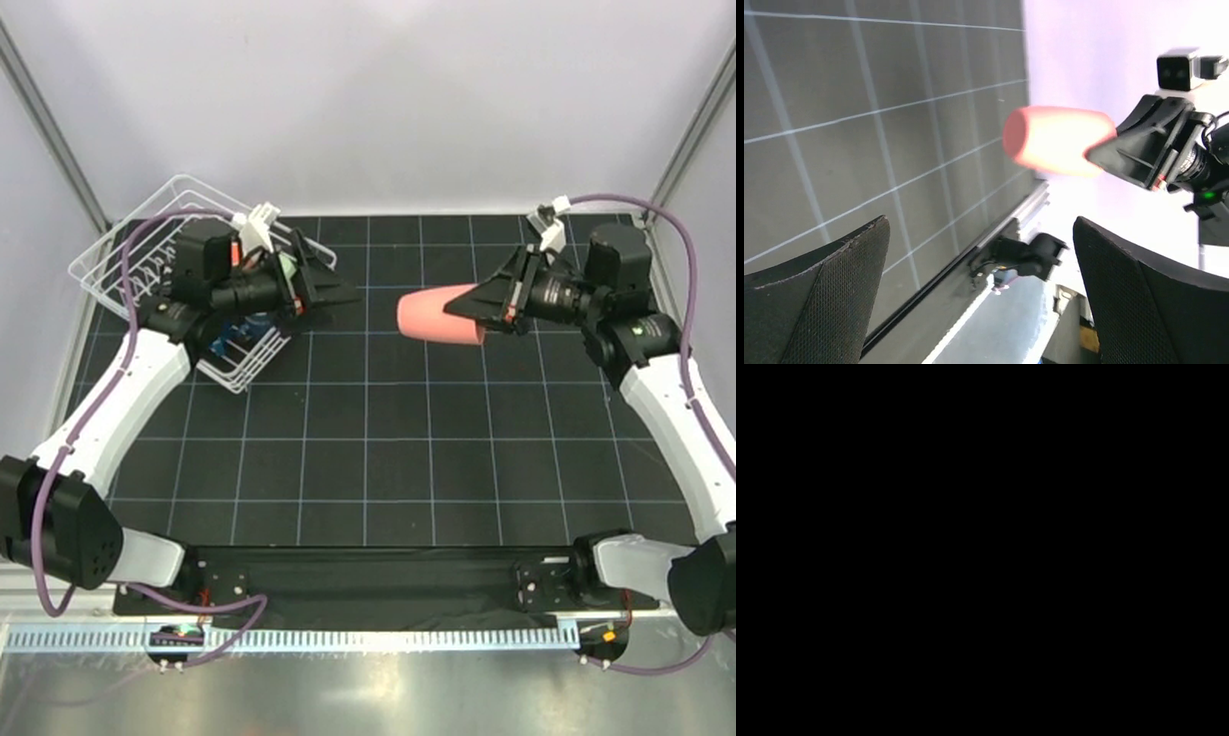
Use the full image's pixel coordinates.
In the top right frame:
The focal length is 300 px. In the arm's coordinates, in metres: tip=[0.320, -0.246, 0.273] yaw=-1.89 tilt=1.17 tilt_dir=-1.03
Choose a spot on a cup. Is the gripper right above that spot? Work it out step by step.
Cup: pixel (1055, 139)
Going straight down, the gripper lands at: (762, 187)
Gap right in the image ≈ 0.160 m
Gap up in the image ≈ 0.045 m
Image right, in the arm's axes = (cos(yaw), sin(yaw)) = (cos(-1.89), sin(-1.89)) = (-0.314, -0.949)
Image up, in the arm's axes = (-sin(yaw), cos(yaw)) = (0.949, -0.314)
Move = gap right * image right + gap up * image up = 0.160 * (-0.314, -0.949) + 0.045 * (0.949, -0.314) = (-0.008, -0.166) m
New position = tip + move = (0.320, -0.246) + (-0.008, -0.166) = (0.312, -0.412) m
Distance to move = sqrt((-0.008)^2 + (-0.166)^2) = 0.166 m
Lined up (within 0.02 m)? 0.166 >= 0.02, so no
